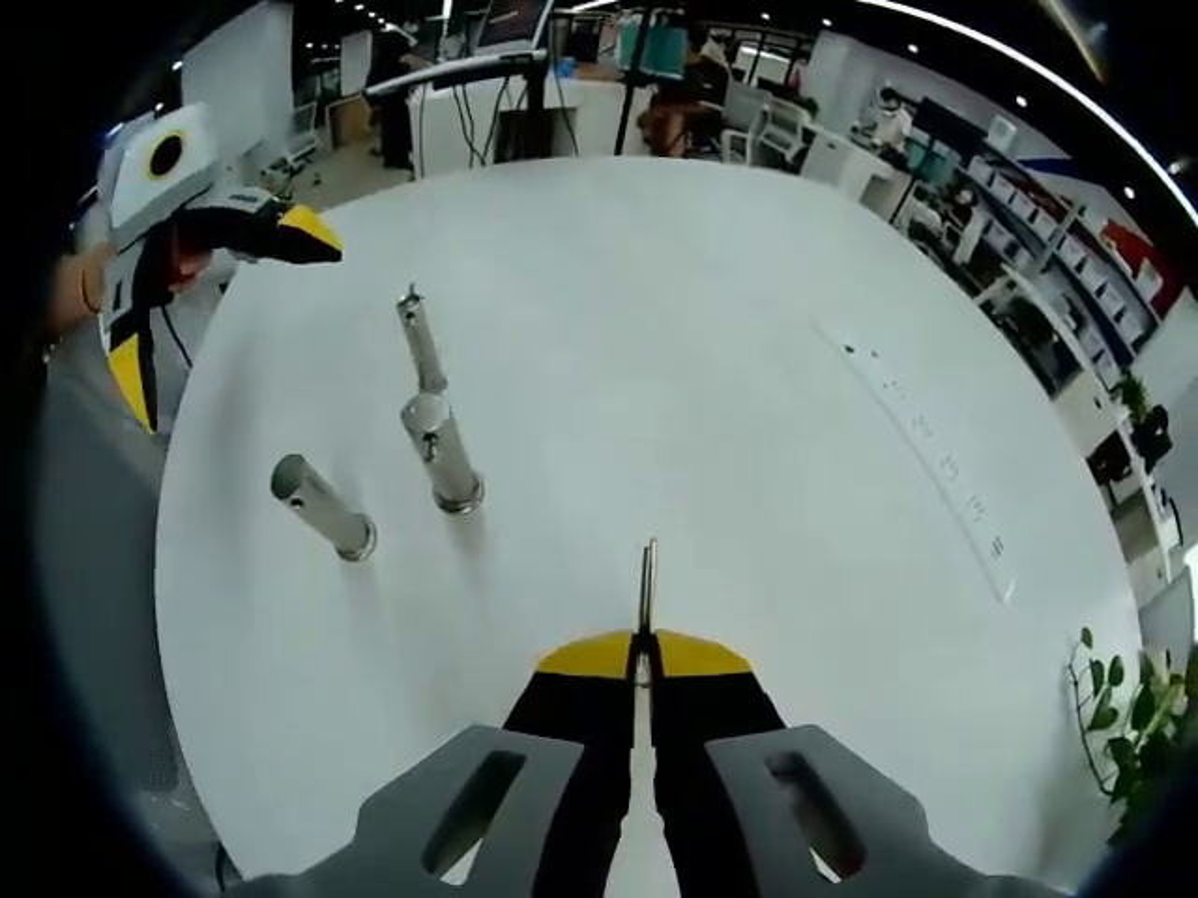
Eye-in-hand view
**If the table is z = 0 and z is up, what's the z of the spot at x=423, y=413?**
About 6.5 cm.

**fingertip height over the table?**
About 4.1 cm.

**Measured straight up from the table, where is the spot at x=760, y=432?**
About 0.0 cm.

